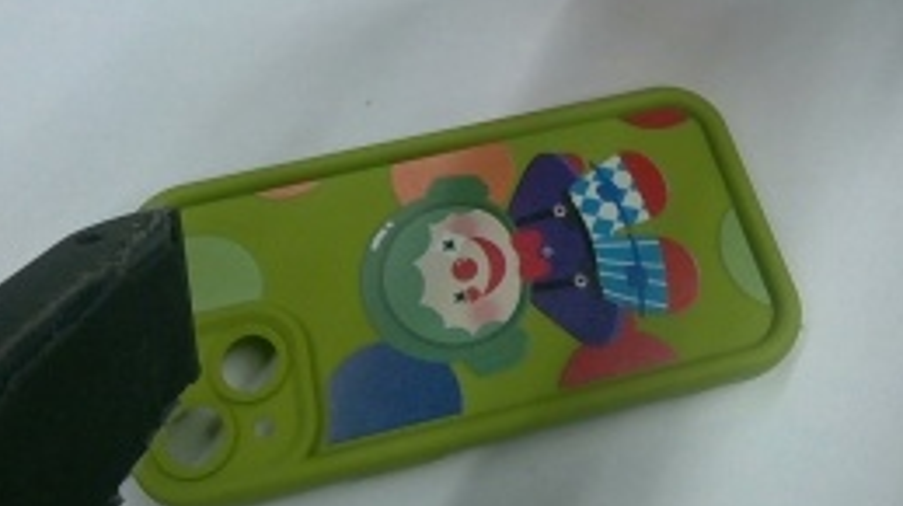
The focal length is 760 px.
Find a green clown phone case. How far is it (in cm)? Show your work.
Position in the image: (468, 284)
Edge pixels: (414, 140), (478, 440)
Apparent size = √((478 − 414)² + (440 − 140)²) = 307 px
True size ≈ 7.3 cm
Depth = focal length × true size / apparent size = 760 × 7.3 / 307 = 18.1 cm
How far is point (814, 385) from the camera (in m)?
0.175
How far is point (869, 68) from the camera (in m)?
0.214
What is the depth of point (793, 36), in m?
0.218
